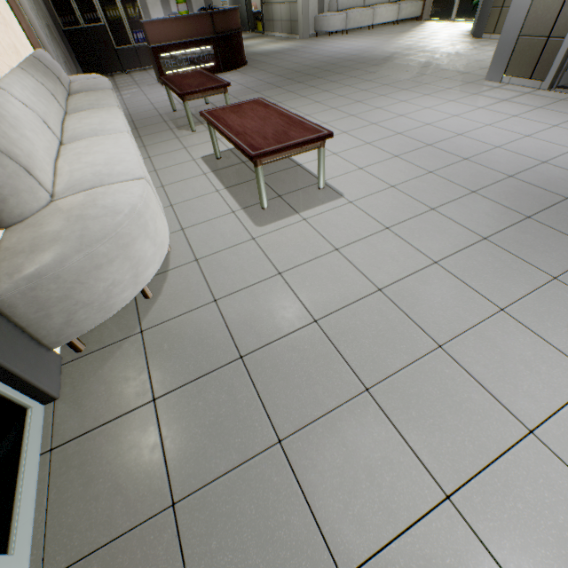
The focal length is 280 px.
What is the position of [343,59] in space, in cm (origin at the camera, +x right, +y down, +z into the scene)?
(156, -584, 740)

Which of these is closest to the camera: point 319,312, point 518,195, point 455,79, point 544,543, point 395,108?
point 544,543

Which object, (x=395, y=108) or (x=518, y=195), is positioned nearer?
(x=518, y=195)

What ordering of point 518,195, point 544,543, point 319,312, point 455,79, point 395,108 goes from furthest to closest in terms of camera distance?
point 455,79
point 395,108
point 518,195
point 319,312
point 544,543

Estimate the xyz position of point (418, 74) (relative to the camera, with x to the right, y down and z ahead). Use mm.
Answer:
(2689, -4180, 5680)

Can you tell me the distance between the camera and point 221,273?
2.15 metres

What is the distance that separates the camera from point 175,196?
305 cm

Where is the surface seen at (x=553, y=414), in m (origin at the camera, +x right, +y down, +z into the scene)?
(1.23, 0.60, 1.30)

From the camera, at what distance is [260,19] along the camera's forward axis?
1401 centimetres

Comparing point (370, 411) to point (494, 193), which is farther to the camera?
point (494, 193)

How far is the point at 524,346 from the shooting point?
5.04 ft

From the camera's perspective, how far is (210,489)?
1.21 meters

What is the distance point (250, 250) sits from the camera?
2.31m

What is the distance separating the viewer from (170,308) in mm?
1950

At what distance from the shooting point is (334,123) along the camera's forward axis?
4172mm

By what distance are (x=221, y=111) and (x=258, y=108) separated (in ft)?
1.42

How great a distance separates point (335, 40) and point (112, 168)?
446 inches

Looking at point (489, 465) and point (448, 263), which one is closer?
point (489, 465)

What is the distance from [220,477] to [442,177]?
310 centimetres

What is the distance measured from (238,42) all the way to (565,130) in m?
7.64

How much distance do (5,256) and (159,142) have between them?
3.49 metres

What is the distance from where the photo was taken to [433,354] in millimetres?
1550

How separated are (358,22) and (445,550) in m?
14.5
